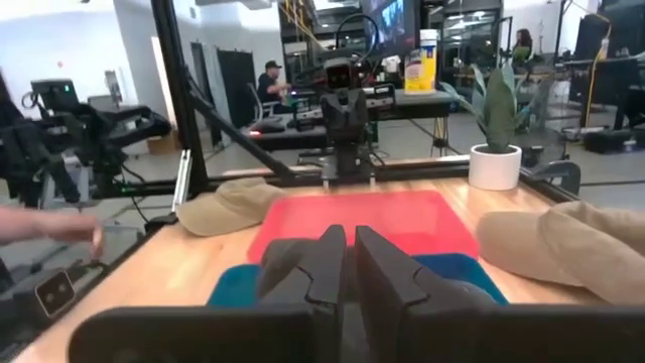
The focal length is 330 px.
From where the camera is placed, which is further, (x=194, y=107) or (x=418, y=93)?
(x=418, y=93)

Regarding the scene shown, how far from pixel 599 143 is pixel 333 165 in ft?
15.05

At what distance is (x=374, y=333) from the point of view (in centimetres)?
8.3

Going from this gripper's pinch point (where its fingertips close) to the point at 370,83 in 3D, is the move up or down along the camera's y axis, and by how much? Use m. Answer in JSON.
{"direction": "up", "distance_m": 0.201}

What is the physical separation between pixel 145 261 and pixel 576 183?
79.4cm

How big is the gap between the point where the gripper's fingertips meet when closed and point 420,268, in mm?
37

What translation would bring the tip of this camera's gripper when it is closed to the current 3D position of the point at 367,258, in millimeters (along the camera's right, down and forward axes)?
(2, 2, -21)

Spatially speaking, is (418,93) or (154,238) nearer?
(154,238)

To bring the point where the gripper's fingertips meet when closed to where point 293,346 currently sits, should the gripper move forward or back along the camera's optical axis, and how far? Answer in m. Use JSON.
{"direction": "back", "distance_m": 0.074}

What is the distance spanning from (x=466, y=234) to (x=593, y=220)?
0.539 feet

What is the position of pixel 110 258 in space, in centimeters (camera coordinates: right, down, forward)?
(-34.0, 12.2, 52.4)

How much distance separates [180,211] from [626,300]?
612 mm

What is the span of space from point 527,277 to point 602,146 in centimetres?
476.8

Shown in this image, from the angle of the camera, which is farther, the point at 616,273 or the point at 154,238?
the point at 154,238

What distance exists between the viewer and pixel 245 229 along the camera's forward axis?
22.99 inches

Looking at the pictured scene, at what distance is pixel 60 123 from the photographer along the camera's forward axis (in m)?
0.61

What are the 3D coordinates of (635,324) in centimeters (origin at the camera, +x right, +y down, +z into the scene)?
(3.5, 1.6, 3.6)

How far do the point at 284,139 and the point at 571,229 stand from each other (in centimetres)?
87.9

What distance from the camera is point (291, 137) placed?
1.12m

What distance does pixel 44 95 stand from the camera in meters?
0.61

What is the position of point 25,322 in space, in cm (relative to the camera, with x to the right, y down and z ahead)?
(-34.0, 16.1, 37.4)

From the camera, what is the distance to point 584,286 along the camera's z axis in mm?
365

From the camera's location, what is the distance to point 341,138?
0.74 metres

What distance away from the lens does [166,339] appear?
3.5 centimetres

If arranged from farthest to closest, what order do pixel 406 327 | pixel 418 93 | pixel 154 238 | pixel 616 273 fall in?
pixel 418 93 > pixel 154 238 > pixel 616 273 > pixel 406 327

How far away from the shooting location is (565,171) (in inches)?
24.94

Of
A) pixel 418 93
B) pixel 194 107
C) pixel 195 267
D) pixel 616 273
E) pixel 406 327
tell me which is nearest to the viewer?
pixel 406 327
